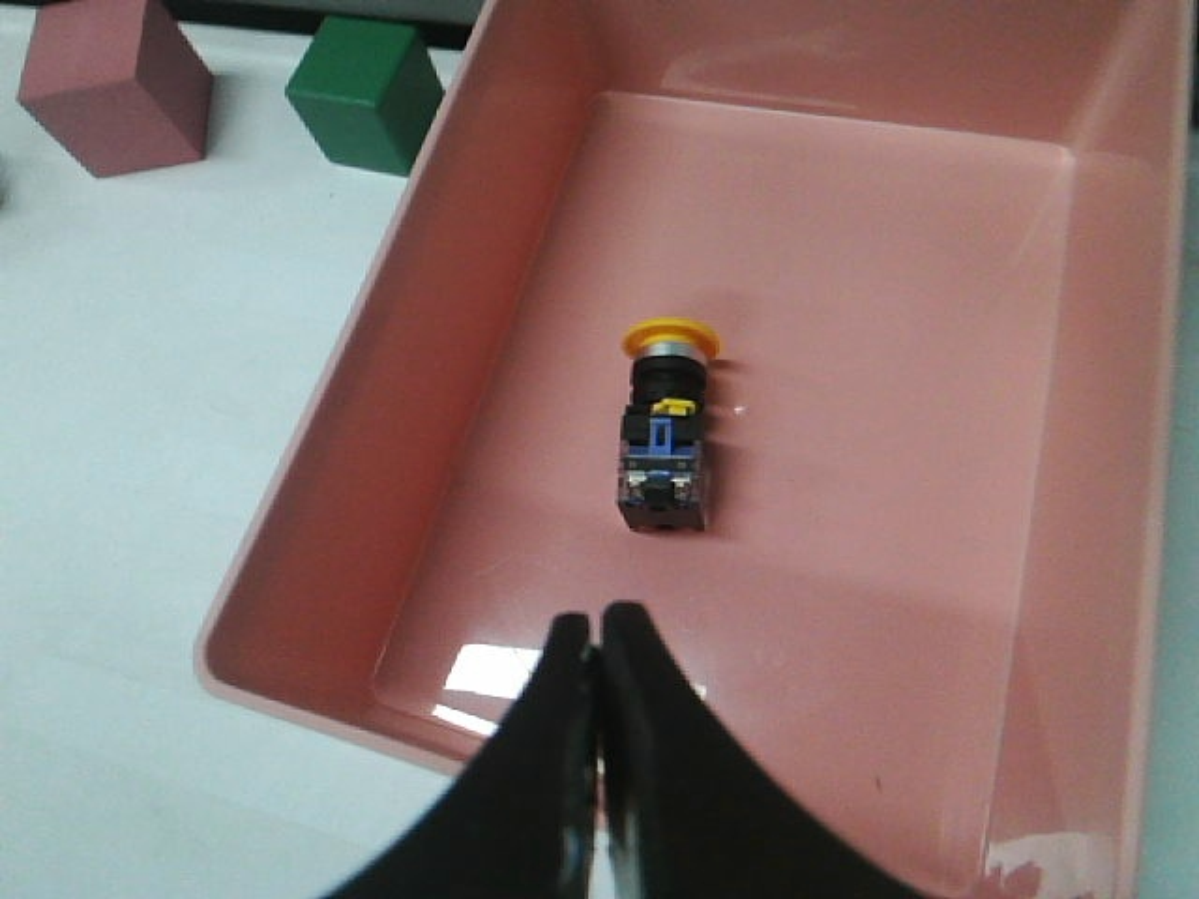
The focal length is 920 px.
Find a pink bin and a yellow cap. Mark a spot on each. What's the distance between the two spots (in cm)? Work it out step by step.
Pink bin: at (913, 201), depth ≈ 39.5 cm
Yellow cap: at (647, 332), depth ≈ 34.9 cm
Gap across the image ≈ 13.0 cm
Depth gap = 39.5 − 34.9 = 4.6 cm
Total distance = √(gap across the image² + depth gap²) = √(13.0² + 4.6²) = 13.8 cm
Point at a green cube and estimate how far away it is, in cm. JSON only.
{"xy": [364, 88], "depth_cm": 40.9}
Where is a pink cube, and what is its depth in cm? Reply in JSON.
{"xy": [115, 79], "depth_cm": 42.3}
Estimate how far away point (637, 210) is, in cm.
41.3
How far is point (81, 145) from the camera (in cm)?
46.0
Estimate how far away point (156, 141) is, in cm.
46.0
